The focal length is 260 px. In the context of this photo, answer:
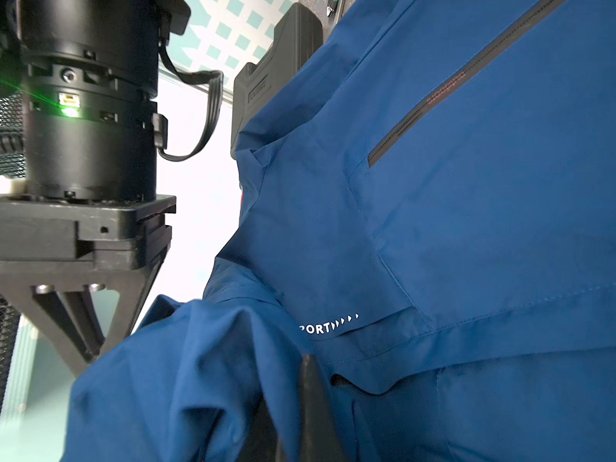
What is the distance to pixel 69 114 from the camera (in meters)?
0.099

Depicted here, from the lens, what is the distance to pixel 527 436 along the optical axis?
0.134m

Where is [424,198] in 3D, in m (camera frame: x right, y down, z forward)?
(0.085, -0.023, 0.197)

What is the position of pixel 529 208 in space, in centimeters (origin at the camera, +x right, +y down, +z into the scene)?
(12.3, -1.2, 15.2)

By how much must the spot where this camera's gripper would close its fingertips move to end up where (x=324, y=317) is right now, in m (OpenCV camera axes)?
(0.020, 0.026, 0.144)

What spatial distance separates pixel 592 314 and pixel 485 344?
4.7 centimetres

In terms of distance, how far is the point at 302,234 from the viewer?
10.96 inches

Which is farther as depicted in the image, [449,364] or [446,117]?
[446,117]

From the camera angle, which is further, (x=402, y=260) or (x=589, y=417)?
(x=402, y=260)

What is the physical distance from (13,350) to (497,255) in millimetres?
402

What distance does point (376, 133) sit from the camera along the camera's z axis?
0.251 metres

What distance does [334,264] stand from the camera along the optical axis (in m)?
0.248

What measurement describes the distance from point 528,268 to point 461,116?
106mm

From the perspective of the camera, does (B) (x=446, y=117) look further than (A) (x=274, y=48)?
No

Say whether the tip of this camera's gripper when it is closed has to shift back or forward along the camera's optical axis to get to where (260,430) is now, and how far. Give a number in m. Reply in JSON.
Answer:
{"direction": "back", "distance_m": 0.032}

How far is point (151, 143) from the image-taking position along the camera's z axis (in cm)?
12.9

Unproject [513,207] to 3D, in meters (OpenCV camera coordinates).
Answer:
(0.118, -0.013, 0.157)

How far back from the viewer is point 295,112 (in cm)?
33.1

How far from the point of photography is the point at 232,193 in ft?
2.163

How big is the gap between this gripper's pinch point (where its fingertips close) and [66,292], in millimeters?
120

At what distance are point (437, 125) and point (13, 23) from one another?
24.4cm

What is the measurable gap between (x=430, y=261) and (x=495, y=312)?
0.043 metres

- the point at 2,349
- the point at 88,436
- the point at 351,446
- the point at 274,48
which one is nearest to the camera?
the point at 88,436

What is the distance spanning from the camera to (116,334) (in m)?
0.131

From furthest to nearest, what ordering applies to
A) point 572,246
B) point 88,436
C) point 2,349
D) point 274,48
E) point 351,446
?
1. point 274,48
2. point 2,349
3. point 572,246
4. point 351,446
5. point 88,436

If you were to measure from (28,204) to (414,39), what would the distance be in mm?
290

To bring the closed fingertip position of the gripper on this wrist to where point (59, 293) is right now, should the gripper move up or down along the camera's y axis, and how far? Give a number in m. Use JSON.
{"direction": "up", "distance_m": 0.019}
